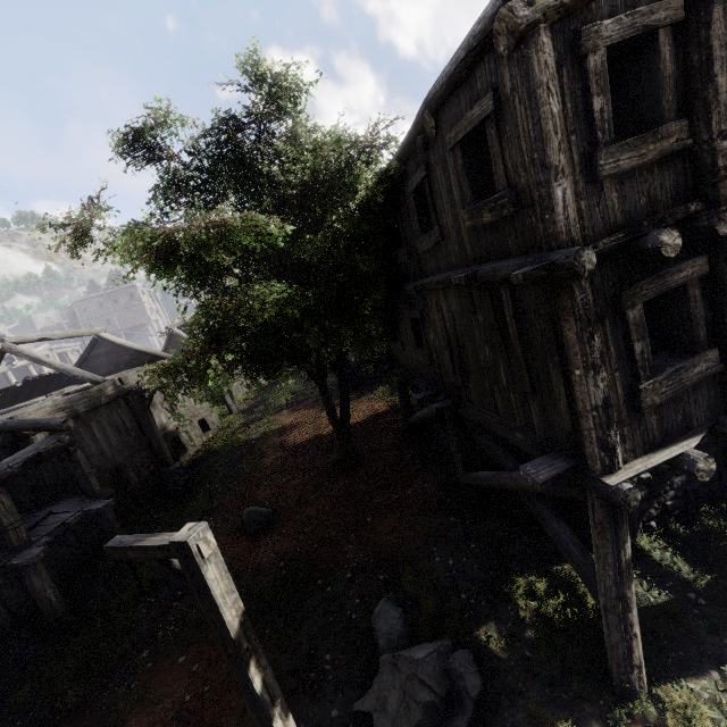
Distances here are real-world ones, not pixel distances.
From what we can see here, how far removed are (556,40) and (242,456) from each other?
57.3ft

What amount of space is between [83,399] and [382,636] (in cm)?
1439

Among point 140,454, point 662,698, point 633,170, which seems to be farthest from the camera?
point 140,454

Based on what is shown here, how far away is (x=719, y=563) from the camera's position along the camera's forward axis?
21.7 feet

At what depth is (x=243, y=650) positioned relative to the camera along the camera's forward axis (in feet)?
13.7

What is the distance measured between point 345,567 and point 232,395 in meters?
19.6

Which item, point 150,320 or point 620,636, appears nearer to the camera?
point 620,636

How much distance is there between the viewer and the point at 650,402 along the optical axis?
15.0 feet

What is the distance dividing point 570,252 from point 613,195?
112cm

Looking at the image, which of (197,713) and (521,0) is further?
(197,713)

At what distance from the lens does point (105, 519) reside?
11.8 m

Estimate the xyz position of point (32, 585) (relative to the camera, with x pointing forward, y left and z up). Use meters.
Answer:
(9.60, 8.75, -5.87)

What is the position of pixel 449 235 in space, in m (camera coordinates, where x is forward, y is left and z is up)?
(6.68, -1.58, 2.35)

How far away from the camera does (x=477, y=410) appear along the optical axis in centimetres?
751

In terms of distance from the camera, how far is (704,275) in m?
4.68

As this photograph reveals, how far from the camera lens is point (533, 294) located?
15.8 feet

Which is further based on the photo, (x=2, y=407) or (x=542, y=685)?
(x=2, y=407)

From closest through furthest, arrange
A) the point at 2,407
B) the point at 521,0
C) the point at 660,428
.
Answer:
the point at 521,0, the point at 660,428, the point at 2,407

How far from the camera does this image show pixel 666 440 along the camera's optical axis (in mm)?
4781

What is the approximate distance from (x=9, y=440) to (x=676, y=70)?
1777 centimetres

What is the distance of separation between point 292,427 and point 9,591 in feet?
36.5

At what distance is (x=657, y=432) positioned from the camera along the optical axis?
15.5ft

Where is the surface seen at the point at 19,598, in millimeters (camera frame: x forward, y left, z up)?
(10914, 10317, -7043)
